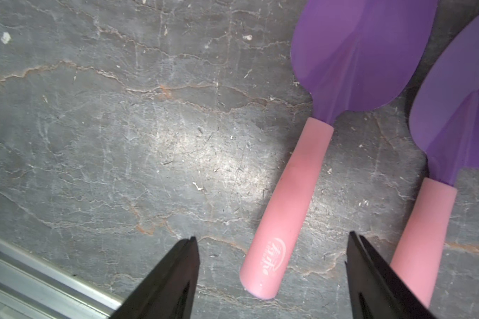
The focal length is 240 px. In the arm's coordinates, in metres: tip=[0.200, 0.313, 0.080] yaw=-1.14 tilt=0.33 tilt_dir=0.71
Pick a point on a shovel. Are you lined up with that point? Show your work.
Shovel: pixel (286, 207)
Where the gripper would land: (277, 203)
Offset right in the picture ≈ 0.005 m
Offset up in the picture ≈ -0.003 m
Picture right, in the arm's axes = (cos(yaw), sin(yaw)) = (cos(-1.14), sin(-1.14)) = (0.418, -0.909)
Picture up, in the arm's axes = (-sin(yaw), cos(yaw)) = (0.909, 0.418)
Move = offset right · picture right + offset up · picture up = 0.005 · (0.418, -0.909) + (-0.003) · (0.909, 0.418) = (-0.001, -0.006) m
New position = tip + move = (0.200, 0.313) + (-0.001, -0.006) = (0.199, 0.307) m
Length of the move = √((-0.001)² + (-0.006)²) = 0.006 m
Lined up (within 0.02 m)? 0.006 < 0.02, so yes
